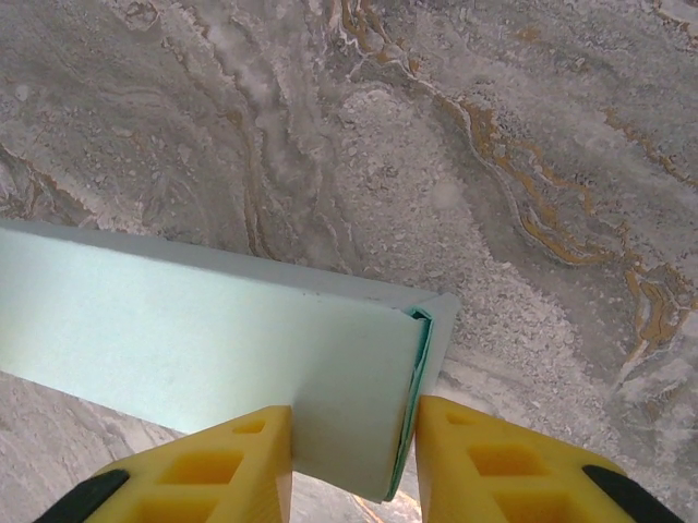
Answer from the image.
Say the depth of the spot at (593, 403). 0.168 m.
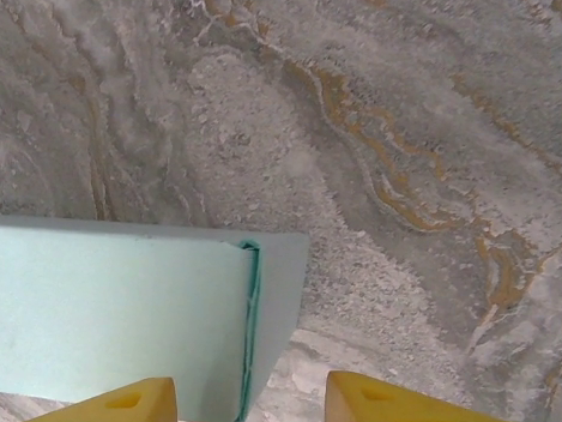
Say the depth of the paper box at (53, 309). 0.104 m.
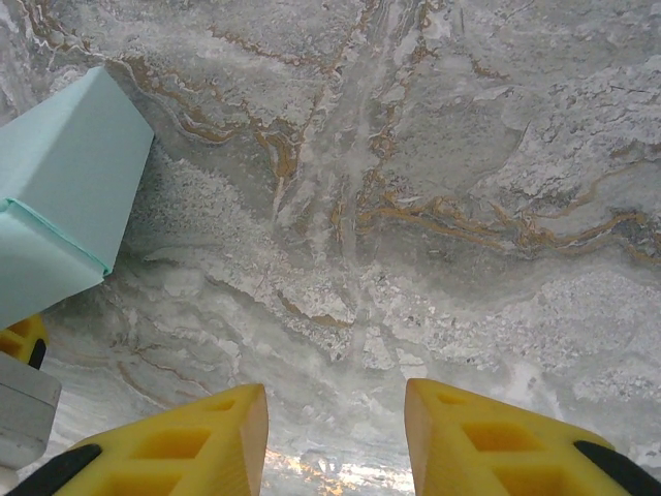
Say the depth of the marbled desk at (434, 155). 0.183 m.
